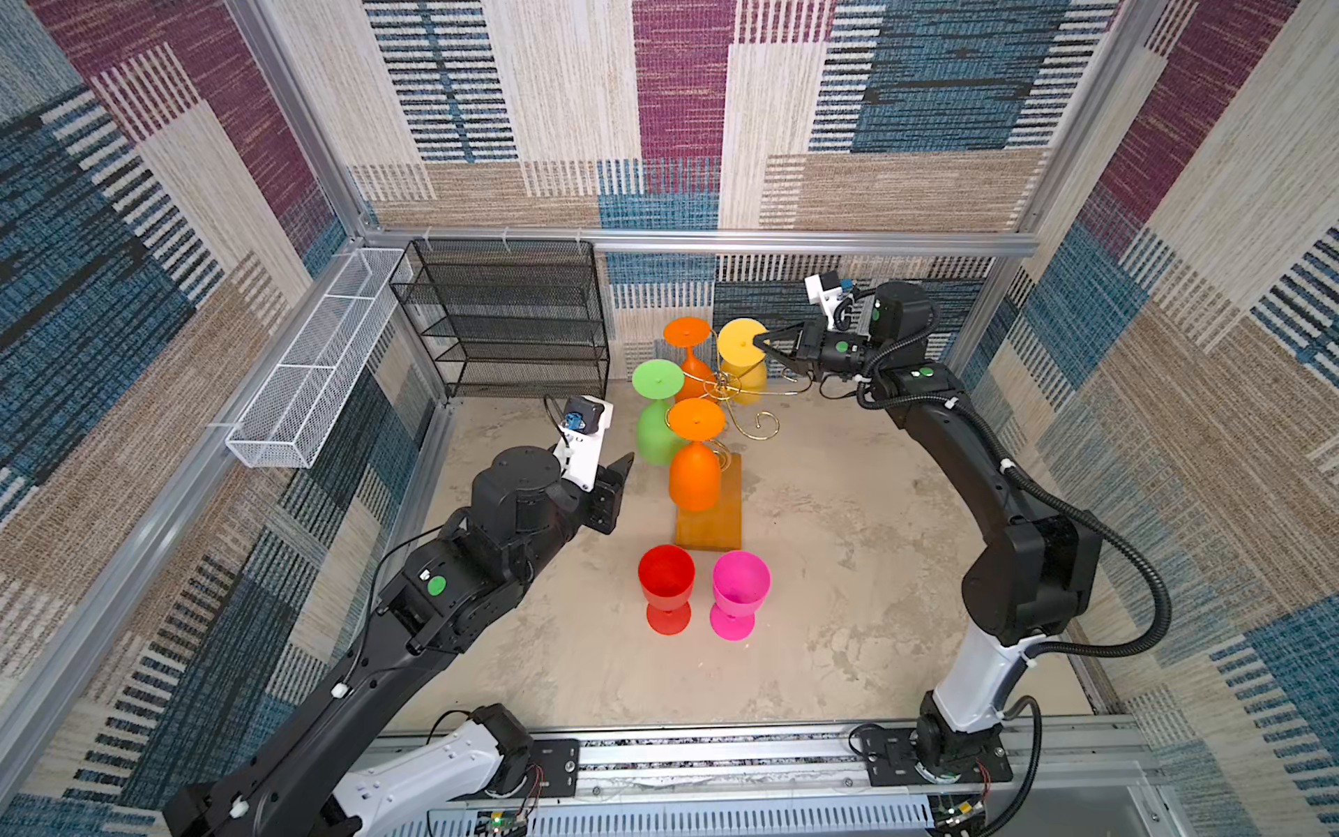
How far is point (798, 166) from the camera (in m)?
0.89
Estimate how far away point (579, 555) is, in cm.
96.0
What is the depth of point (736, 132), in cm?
84.5
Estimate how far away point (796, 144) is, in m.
0.86
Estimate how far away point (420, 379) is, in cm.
118.9
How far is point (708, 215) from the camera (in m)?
0.96
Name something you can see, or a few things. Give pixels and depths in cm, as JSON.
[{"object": "red wine glass", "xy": [664, 570], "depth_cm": 77.7}, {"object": "pink wine glass", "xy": [743, 580], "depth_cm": 81.3}, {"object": "black mesh shelf", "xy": [499, 307], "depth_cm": 110.8}]
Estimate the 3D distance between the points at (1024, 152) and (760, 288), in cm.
48.8
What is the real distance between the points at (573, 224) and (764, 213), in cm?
34.9
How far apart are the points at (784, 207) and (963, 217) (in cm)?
33.5
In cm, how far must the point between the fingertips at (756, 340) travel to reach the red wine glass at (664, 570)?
36.3
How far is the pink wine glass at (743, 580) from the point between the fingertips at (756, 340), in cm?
36.5
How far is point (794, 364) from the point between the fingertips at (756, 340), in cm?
7.7
